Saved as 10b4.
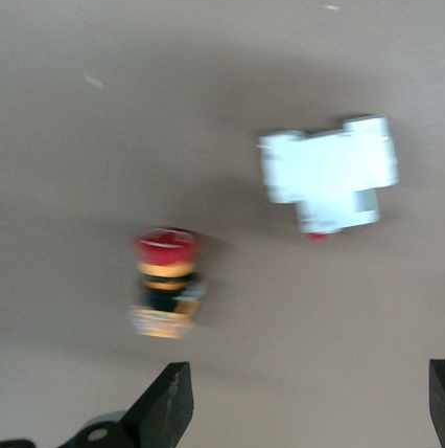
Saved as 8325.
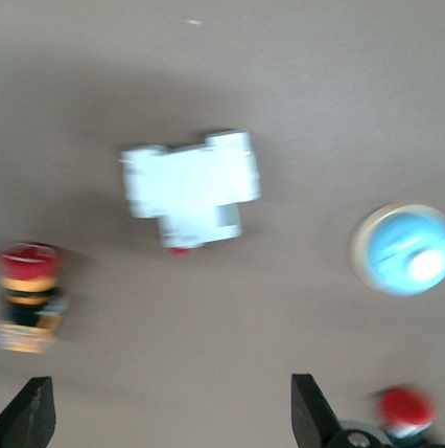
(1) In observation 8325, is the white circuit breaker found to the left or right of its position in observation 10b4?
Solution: Left.
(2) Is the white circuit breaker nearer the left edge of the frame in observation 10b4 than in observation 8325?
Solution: No.
